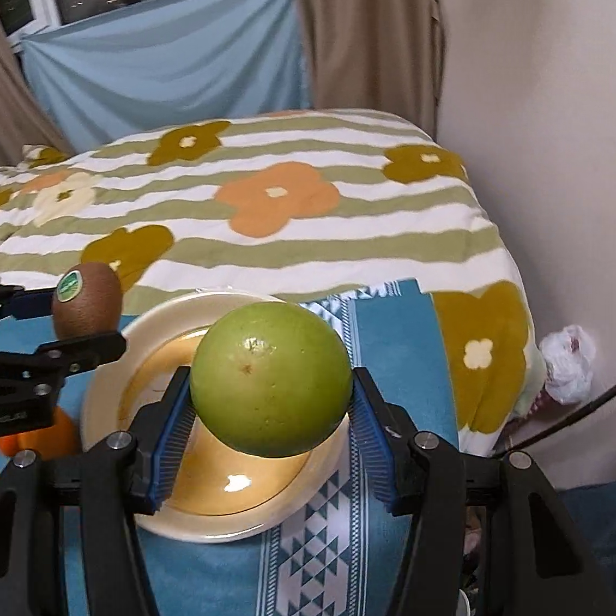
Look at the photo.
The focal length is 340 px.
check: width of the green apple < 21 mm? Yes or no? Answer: no
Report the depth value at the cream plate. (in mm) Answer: The distance between the lens and the cream plate is 198 mm.
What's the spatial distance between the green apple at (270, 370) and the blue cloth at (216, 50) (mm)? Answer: In the real scene, the green apple at (270, 370) and the blue cloth at (216, 50) are separated by 1465 mm, point to point.
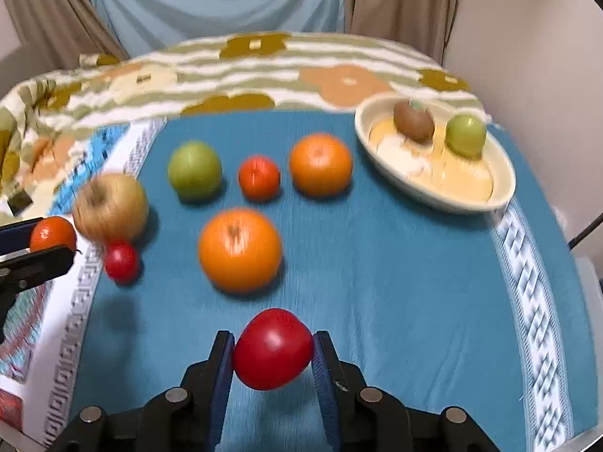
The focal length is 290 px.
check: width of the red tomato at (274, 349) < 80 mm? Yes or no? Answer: yes
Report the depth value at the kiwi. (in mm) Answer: The distance between the lens and the kiwi is 270 mm.
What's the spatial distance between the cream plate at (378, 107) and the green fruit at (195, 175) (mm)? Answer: In the real scene, the cream plate at (378, 107) and the green fruit at (195, 175) are separated by 236 mm, point to point.
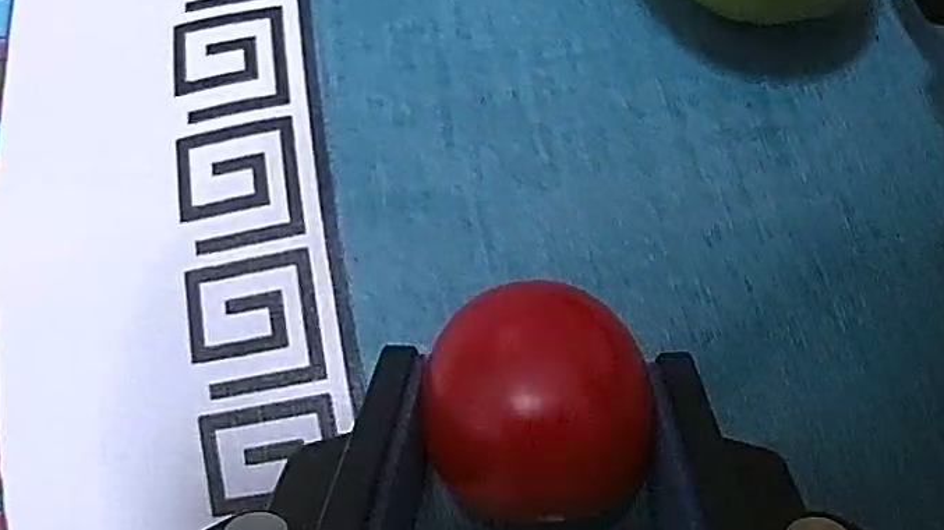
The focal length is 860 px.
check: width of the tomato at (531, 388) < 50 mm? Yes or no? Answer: yes
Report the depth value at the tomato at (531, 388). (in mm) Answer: The distance between the lens and the tomato at (531, 388) is 98 mm.
